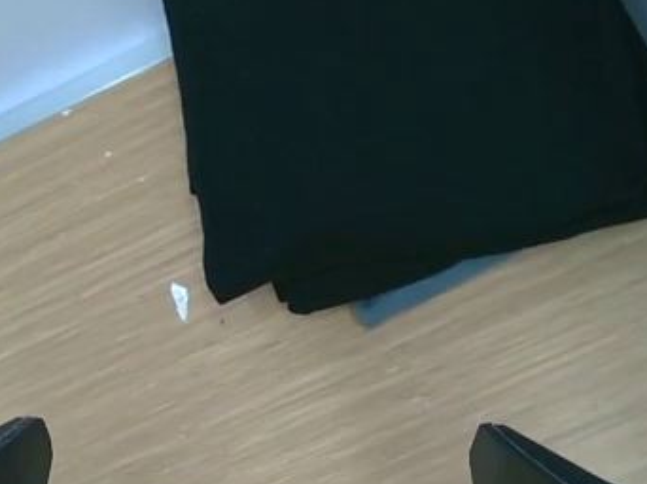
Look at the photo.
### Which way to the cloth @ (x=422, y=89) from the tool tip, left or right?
Right, judging by the image.

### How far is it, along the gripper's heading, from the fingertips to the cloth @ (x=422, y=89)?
About 29.9 cm along the axis.

